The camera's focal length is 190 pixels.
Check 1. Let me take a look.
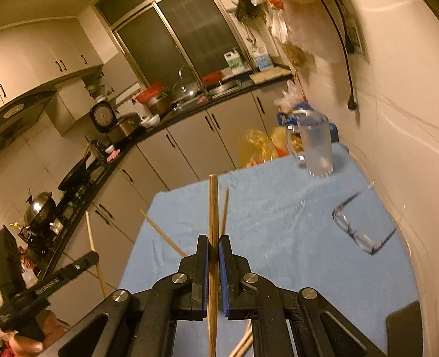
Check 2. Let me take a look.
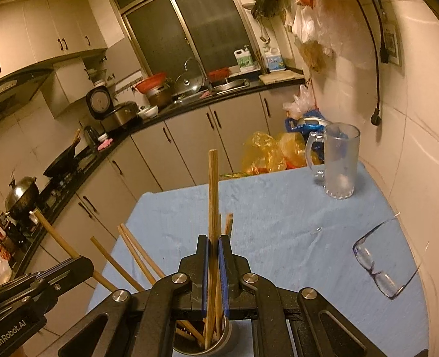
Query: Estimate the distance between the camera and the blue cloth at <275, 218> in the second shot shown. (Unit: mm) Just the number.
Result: 387
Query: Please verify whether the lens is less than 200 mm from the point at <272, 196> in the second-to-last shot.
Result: No.
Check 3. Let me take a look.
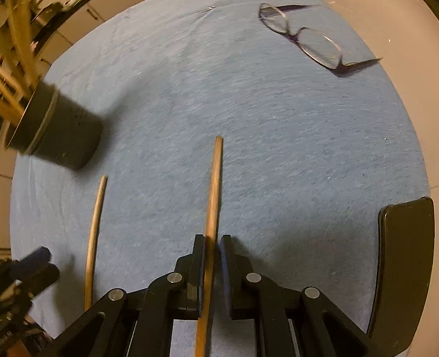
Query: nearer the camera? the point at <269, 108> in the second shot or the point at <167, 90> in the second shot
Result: point at <269, 108> in the second shot
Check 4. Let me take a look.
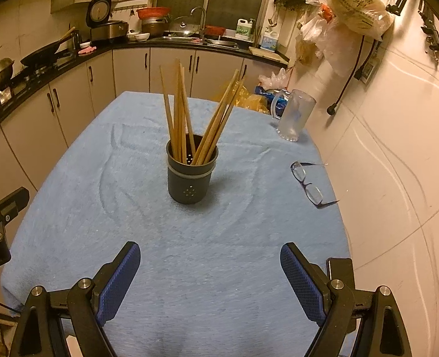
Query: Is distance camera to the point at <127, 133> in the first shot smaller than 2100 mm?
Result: Yes.
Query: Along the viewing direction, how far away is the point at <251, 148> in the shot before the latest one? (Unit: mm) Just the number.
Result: 142
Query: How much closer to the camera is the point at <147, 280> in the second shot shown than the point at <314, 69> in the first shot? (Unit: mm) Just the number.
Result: 381
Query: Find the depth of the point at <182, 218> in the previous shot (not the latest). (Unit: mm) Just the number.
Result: 140
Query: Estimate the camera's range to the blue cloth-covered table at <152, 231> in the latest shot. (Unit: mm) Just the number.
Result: 298
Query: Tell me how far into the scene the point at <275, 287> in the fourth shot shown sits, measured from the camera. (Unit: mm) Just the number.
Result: 271
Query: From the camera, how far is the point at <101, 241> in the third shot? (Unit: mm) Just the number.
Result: 152
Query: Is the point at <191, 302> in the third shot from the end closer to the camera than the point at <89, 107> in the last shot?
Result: Yes.
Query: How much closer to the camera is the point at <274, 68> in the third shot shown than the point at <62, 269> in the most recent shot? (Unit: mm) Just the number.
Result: 52
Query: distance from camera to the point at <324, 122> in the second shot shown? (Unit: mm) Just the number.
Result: 740
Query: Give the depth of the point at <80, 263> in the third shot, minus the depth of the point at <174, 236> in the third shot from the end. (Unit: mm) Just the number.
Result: -279
